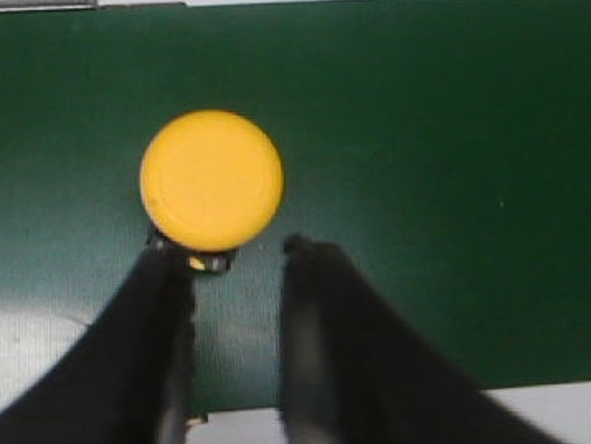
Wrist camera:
**Question:** Set the gripper width for the yellow button: how wide is it, in cm?
**Answer:** 4.3 cm

